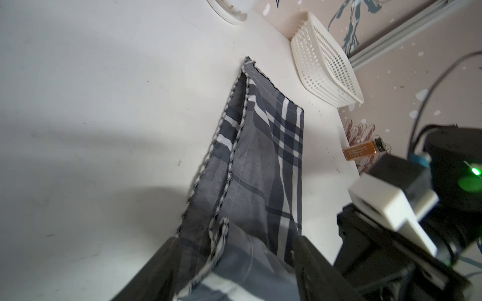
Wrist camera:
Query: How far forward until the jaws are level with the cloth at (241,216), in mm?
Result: 100 mm
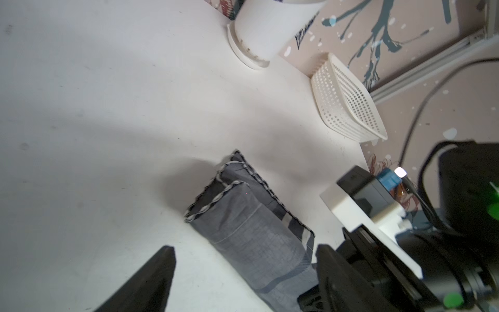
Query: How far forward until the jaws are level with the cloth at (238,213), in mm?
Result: 61 mm
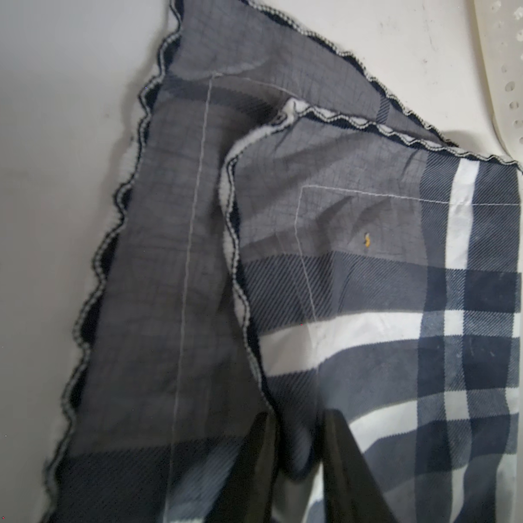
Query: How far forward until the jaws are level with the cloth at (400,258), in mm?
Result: 52 mm
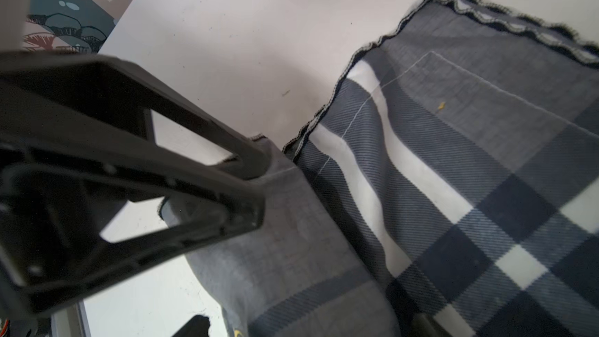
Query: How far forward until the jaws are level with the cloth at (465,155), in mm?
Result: 53 mm
